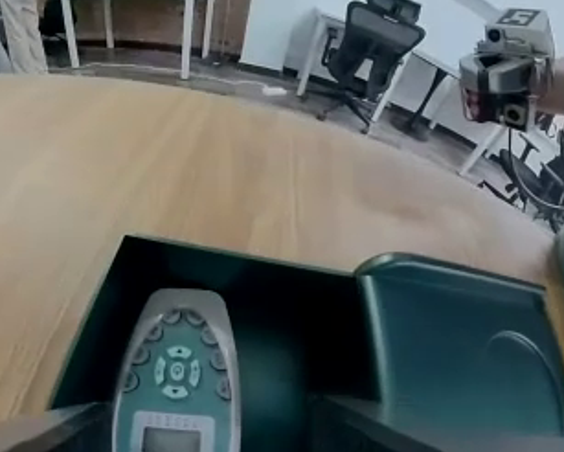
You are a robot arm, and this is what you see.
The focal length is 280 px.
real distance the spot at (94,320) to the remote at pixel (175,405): 5.0 cm
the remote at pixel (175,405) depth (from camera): 9.6 cm
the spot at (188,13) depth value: 185.0 cm
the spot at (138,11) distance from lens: 232.8 cm
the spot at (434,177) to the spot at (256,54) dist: 275.2 cm
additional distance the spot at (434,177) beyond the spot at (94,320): 29.1 cm
